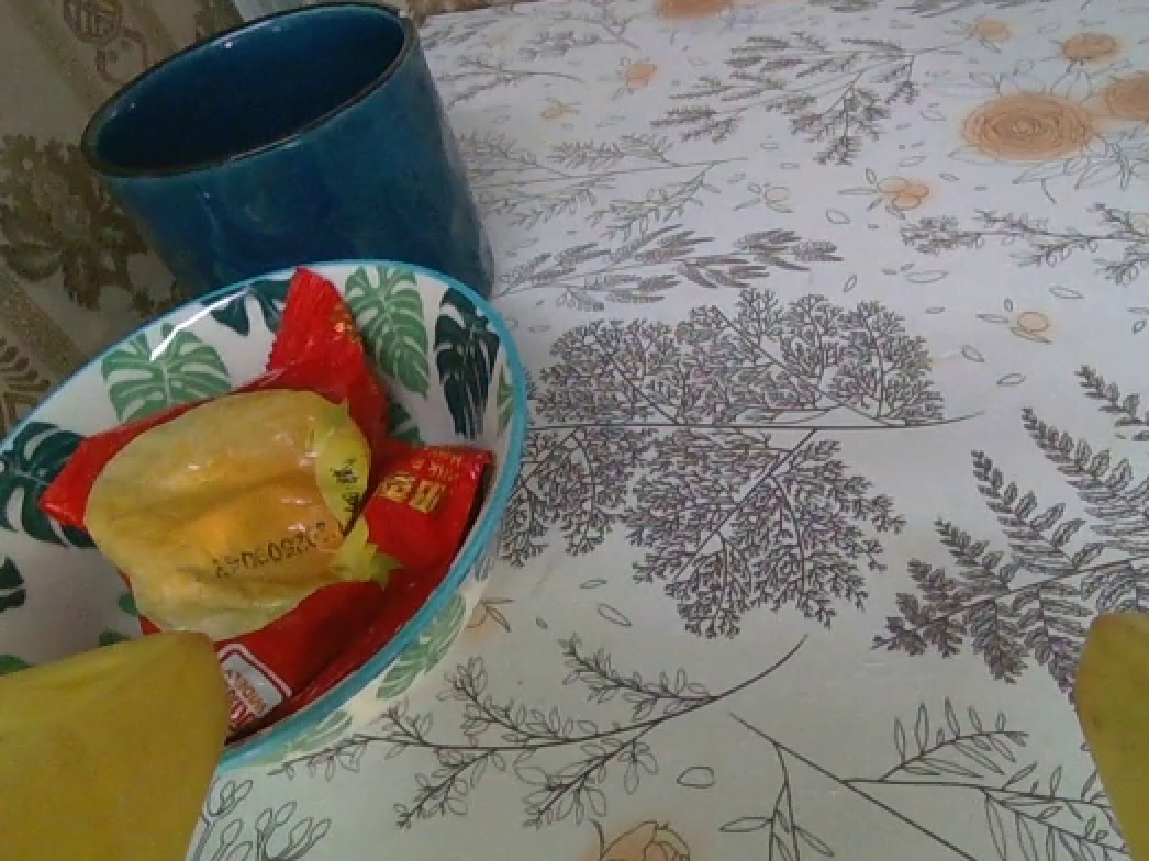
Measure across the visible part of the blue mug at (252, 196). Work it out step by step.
Real span ≈ 8.2 cm
Edges: (143, 233), (451, 130)
Apparent span = √((451 - 143)² + (233 - 130)²) = 325 px
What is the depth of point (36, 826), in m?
0.068
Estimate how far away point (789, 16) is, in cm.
37.3
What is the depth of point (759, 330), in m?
0.241
